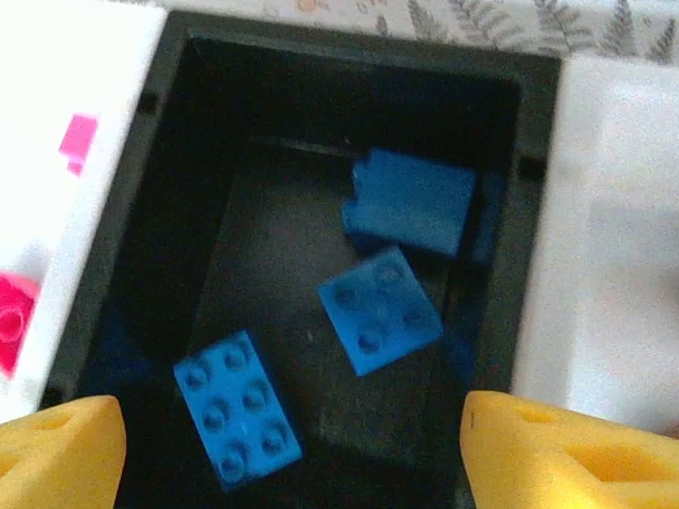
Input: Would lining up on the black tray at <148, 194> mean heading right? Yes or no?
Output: No.
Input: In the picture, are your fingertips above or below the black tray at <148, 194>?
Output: Below.
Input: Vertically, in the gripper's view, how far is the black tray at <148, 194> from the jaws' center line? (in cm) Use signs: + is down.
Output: -1.5
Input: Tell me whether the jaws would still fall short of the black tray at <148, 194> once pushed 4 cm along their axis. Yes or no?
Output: Yes.
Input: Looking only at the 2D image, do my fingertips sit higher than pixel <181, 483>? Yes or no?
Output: Yes.
